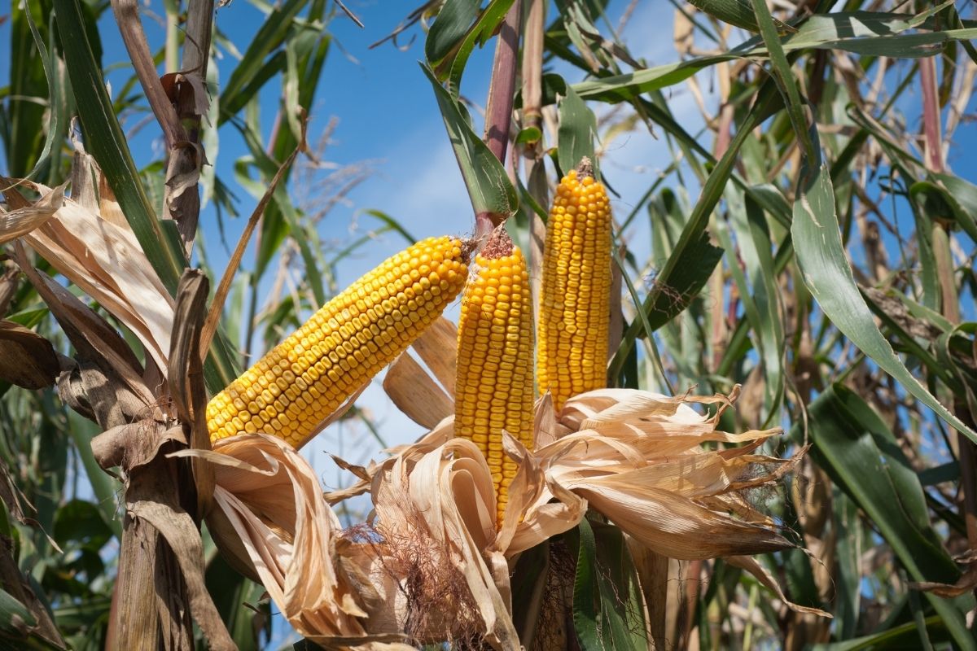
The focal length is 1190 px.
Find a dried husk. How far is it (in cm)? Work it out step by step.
Pixel: (99, 264)
Opposite edges: (24, 182), (168, 333)
Apparent size = sqrt((168 - 24)^2 + (333 - 182)^2) = 209 px
Actual size: about 12.9 cm
Depth = focal length * actual size / apparent size = 1190 * 12.9 / 209 = 73.4 cm
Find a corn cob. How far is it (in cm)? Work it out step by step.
Pixel: (495, 360)
Opposite edges: (498, 518), (501, 229)
Apparent size = sqrt((501 - 498)^2 + (518 - 229)^2) = 289 px
Actual size: about 17.8 cm
Depth = focal length * actual size / apparent size = 1190 * 17.8 / 289 = 73.3 cm
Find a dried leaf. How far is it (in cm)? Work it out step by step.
Pixel: (192, 375)
Opposite edges: (185, 269), (200, 513)
Apparent size = sqrt((200 - 185)^2 + (513 - 269)^2) = 244 px
Actual size: about 13.4 cm
Depth = focal length * actual size / apparent size = 1190 * 13.4 / 244 = 65.4 cm
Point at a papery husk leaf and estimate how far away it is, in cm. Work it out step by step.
Pixel: (675, 520)
Opposite edges: (573, 489), (792, 546)
Apparent size = sqrt((792 - 573)^2 + (546 - 489)^2) = 226 px
Actual size: about 13.7 cm
Depth = focal length * actual size / apparent size = 1190 * 13.7 / 226 = 72.1 cm
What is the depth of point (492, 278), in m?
0.725
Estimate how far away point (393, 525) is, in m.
0.715
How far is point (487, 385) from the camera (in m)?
0.730
